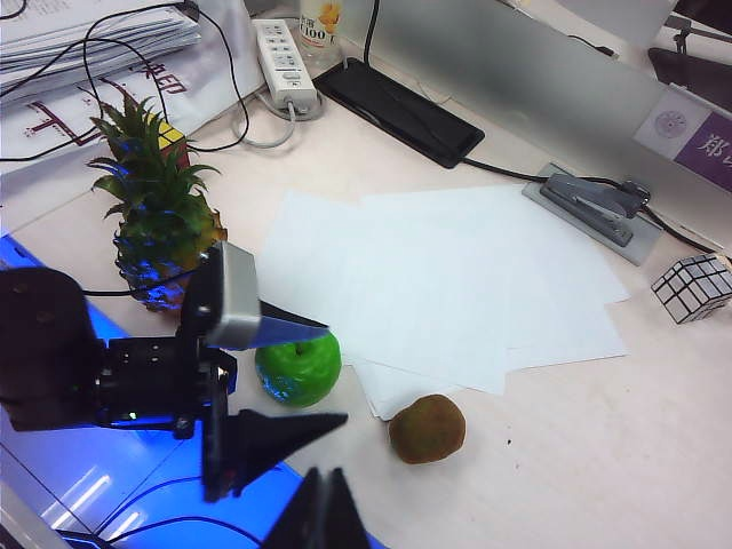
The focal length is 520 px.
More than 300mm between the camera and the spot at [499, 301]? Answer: yes
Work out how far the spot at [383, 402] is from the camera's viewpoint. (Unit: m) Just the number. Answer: 0.521
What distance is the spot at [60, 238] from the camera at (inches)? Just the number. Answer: 22.6
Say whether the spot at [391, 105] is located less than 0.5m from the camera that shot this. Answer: no
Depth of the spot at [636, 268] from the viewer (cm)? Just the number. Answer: 68.7
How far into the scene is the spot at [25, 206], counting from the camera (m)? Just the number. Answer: 0.586
